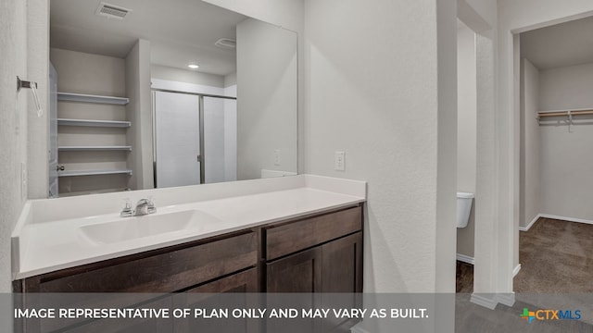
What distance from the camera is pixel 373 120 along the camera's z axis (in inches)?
66.0

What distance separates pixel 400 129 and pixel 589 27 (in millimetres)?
2809

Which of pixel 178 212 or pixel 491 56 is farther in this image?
pixel 491 56

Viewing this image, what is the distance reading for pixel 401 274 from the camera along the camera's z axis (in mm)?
1584

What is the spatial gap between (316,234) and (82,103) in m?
1.19

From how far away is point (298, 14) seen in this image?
208 centimetres

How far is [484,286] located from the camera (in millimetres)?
2176

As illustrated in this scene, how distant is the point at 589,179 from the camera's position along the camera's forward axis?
4.29m

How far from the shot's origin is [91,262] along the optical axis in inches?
34.3

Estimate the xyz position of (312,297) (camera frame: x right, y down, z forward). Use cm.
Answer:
(8, 63, 148)

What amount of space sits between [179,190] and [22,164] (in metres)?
0.64

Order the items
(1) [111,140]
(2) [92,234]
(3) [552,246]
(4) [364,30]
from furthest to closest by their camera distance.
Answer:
(3) [552,246] > (4) [364,30] > (1) [111,140] > (2) [92,234]

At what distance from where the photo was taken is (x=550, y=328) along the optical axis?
191 centimetres

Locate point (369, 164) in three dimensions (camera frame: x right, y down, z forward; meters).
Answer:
(0.40, -0.01, 1.71)

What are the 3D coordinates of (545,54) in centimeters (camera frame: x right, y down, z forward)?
(302, -137, 374)

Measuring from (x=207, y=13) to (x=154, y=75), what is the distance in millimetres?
467

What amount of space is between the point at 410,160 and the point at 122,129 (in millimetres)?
1381

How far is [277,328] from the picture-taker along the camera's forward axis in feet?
4.33

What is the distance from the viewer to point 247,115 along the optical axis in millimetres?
1909

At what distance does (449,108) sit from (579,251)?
3054mm

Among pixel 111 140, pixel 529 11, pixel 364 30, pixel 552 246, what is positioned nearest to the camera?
pixel 111 140

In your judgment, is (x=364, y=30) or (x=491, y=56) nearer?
(x=364, y=30)

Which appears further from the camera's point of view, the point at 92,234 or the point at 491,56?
the point at 491,56
